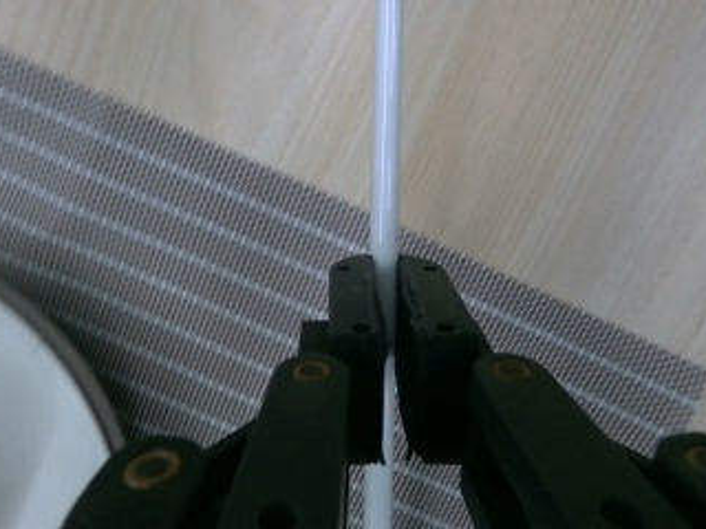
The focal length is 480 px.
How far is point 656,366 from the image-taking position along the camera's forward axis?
159 mm

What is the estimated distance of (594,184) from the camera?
0.499 feet

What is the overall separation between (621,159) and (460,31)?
64mm

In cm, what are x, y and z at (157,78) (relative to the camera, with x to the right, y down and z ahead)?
(-6.3, -6.1, 15.5)

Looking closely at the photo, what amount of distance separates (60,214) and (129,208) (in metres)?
0.03

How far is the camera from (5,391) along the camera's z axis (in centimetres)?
16.7

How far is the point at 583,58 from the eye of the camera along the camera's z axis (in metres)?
0.15

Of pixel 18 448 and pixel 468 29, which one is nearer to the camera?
pixel 468 29

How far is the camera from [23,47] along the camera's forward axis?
0.15m

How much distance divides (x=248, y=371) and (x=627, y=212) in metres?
0.14

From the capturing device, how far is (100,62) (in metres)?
0.15

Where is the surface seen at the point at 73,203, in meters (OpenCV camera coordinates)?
(-0.095, -0.021, 0.162)

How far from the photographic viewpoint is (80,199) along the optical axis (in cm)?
16.1

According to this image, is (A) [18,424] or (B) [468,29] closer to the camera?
(B) [468,29]

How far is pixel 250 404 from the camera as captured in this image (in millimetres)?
169

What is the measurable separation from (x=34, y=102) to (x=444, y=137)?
136 millimetres

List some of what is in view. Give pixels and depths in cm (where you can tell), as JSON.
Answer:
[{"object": "chopstick", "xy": [384, 133]}, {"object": "placemat", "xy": [104, 252], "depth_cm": 16.3}]
